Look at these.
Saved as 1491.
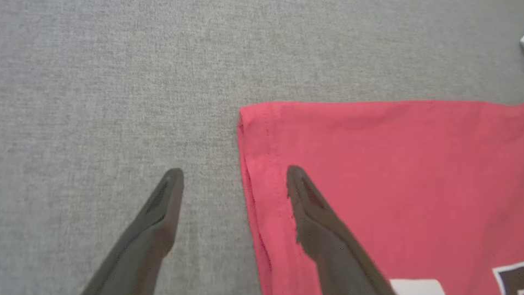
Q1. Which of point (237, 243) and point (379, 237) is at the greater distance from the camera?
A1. point (379, 237)

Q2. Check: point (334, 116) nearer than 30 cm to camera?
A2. yes

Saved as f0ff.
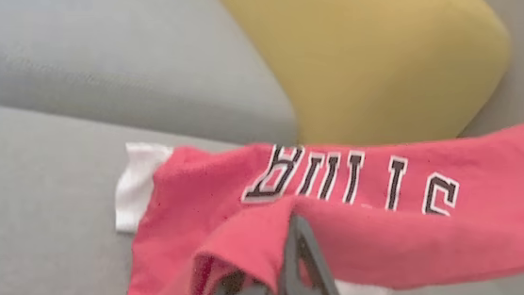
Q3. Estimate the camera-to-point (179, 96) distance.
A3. approx. 75.1 cm

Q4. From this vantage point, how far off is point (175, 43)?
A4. approx. 85.1 cm

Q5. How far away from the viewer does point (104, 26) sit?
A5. approx. 76.1 cm

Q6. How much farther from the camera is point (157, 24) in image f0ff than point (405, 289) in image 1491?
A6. 74.3 cm

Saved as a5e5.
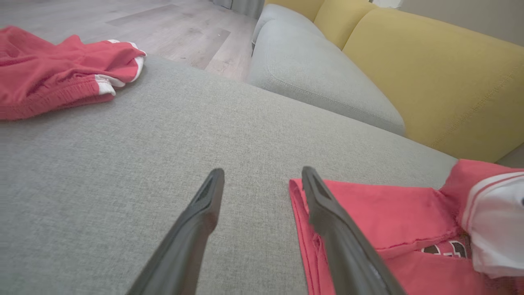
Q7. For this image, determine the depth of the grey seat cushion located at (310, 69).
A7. approx. 66.1 cm

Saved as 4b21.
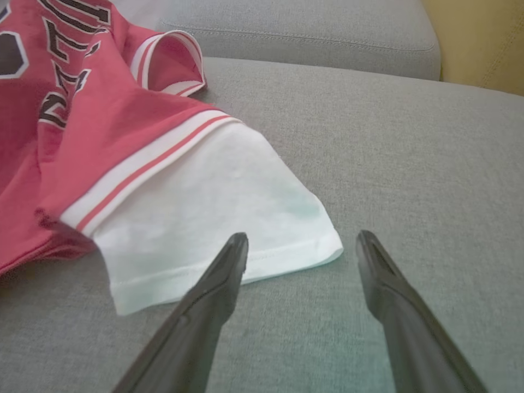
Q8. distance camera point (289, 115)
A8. approx. 25.8 cm

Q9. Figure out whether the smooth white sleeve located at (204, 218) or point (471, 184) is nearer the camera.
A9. the smooth white sleeve located at (204, 218)

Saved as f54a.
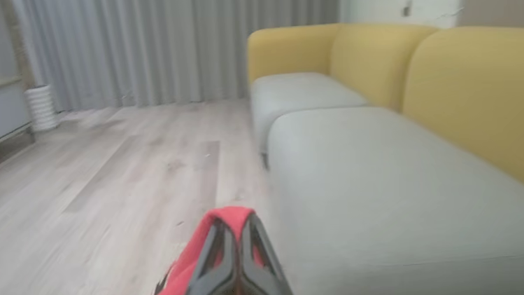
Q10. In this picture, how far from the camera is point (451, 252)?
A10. approx. 64.0 cm

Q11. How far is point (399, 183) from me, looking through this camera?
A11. approx. 86.1 cm

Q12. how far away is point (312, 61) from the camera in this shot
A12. approx. 282.1 cm

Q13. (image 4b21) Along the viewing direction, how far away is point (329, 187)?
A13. approx. 20.0 cm

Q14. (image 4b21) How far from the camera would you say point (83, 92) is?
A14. approx. 19.1 cm

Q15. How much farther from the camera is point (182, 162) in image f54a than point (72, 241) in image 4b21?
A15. 190.9 cm

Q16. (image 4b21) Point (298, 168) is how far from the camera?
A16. approx. 21.3 cm

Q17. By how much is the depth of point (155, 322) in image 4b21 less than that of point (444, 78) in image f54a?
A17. 118.5 cm

